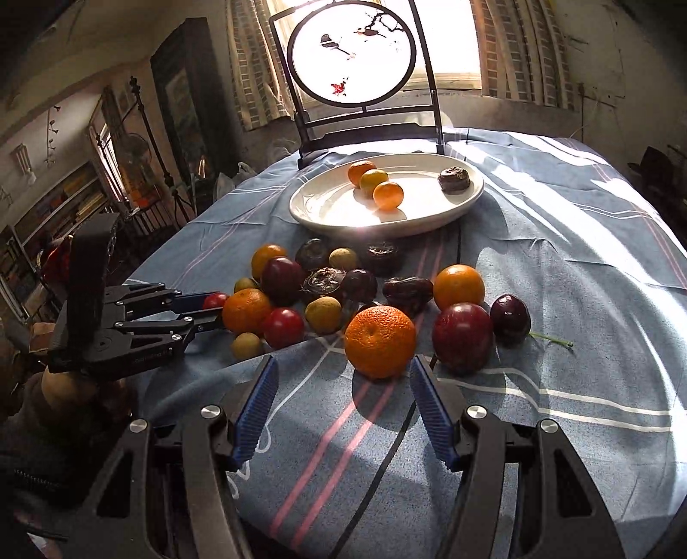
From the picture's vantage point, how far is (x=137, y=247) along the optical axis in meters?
2.71

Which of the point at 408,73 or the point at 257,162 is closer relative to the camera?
the point at 408,73

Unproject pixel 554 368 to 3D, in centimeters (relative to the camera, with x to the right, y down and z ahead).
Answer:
(13.5, 4.8, 12.6)

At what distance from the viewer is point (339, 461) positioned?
114 millimetres

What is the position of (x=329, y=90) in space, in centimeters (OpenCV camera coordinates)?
(-3.8, -48.8, 50.2)

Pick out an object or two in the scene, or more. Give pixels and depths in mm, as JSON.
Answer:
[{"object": "orange", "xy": [380, 342], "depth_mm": 145}, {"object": "dark plum", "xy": [463, 336], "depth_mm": 134}]

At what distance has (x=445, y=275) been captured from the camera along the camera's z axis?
0.17m

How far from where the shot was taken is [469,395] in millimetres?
130

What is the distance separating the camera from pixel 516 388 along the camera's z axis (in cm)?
11.8

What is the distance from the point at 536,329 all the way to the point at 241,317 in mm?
222

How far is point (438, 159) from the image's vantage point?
1.185 feet

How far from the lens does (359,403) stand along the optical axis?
14.7cm

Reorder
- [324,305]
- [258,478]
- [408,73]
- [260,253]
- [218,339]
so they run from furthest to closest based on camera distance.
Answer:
[408,73], [260,253], [218,339], [324,305], [258,478]

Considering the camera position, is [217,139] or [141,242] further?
[141,242]

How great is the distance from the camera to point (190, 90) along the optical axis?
110.5 centimetres

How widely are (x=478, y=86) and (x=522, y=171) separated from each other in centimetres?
86.6

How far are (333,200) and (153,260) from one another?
0.36 meters

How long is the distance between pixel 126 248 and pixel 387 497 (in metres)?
4.14
